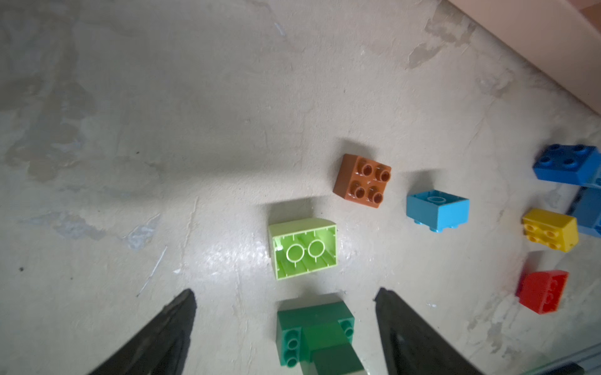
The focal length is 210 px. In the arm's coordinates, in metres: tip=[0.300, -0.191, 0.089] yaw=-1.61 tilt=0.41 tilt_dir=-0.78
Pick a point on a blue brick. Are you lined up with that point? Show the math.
Blue brick: pixel (439, 210)
Going straight down, the gripper lands at: (269, 248)
Error right in the picture ≈ 0.129 m
Error up in the picture ≈ 0.018 m
Picture right, in the arm's axes = (cos(yaw), sin(yaw)) = (cos(-1.61), sin(-1.61)) = (-0.039, -0.999)
Picture up, in the arm's axes = (-sin(yaw), cos(yaw)) = (0.999, -0.039)
Move = error right × picture right + error up × picture up = 0.129 × (-0.039, -0.999) + 0.018 × (0.999, -0.039) = (0.013, -0.130) m
New position = tip + move = (0.300, -0.191) + (0.013, -0.130) = (0.313, -0.321) m
Distance to move = √(0.013² + (-0.130)²) = 0.131 m
Lined up (within 0.02 m)? 0.131 ≥ 0.02, so no
